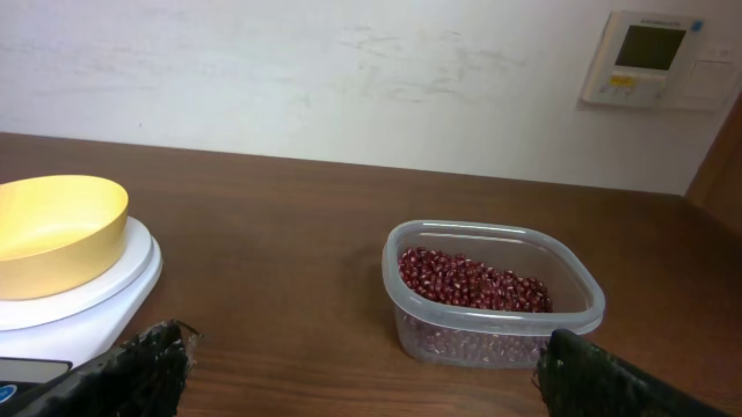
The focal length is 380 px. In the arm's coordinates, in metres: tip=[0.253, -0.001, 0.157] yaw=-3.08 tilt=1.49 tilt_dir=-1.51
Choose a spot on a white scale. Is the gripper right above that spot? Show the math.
White scale: at (63, 326)
Going straight down, the gripper lands: below the picture
Gap right in the picture: about -0.207 m
Gap up in the picture: about 0.123 m
Picture right, in the arm's axes = (cos(yaw), sin(yaw)) = (cos(-3.08), sin(-3.08)) = (-0.998, -0.062)
Picture up, in the arm's axes = (-sin(yaw), cos(yaw)) = (0.062, -0.998)
Move = gap right * picture right + gap up * picture up = -0.207 * (-0.998, -0.062) + 0.123 * (0.062, -0.998) = (0.214, -0.110) m
Goal = tip + move = (0.253, -0.001) + (0.214, -0.110) = (0.467, -0.111) m
Length of the move = sqrt(0.214^2 + (-0.110)^2) = 0.241 m
Lined up (within 0.02 m)? 0.241 >= 0.02, so no
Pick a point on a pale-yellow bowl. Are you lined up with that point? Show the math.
Pale-yellow bowl: at (63, 210)
Going straight down, the gripper lands: below the picture
Gap right in the picture: about -0.264 m
Gap up in the picture: about 0.218 m
Picture right, in the arm's axes = (cos(yaw), sin(yaw)) = (cos(-3.08), sin(-3.08)) = (-0.998, -0.062)
Picture up, in the arm's axes = (-sin(yaw), cos(yaw)) = (0.062, -0.998)
Move = gap right * picture right + gap up * picture up = -0.264 * (-0.998, -0.062) + 0.218 * (0.062, -0.998) = (0.277, -0.201) m
Goal = tip + move = (0.253, -0.001) + (0.277, -0.201) = (0.530, -0.202) m
Length of the move = sqrt(0.277^2 + (-0.201)^2) = 0.342 m
Lined up (within 0.02 m)? 0.342 >= 0.02, so no
